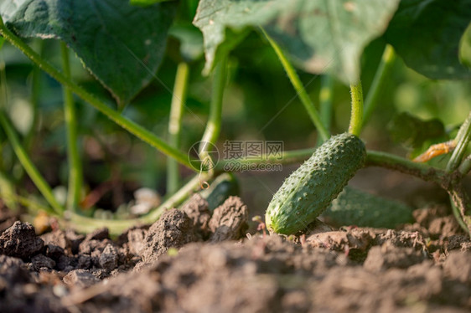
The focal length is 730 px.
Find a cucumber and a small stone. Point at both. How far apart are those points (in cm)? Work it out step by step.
Cucumber: at (315, 184), depth: about 53.8 cm
Small stone: at (80, 279), depth: about 47.7 cm
Difference across the image: about 17.0 cm
Depth difference = 53.8 - 47.7 = 6.1 cm
Total distance = sqrt(difference across the image^2 + depth difference^2) = sqrt(17.0^2 + 6.1^2) = 18.1 cm
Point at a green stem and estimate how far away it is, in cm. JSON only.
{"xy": [70, 140], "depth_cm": 72.7}
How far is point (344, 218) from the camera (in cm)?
61.8
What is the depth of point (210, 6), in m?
0.529
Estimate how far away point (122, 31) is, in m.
0.623
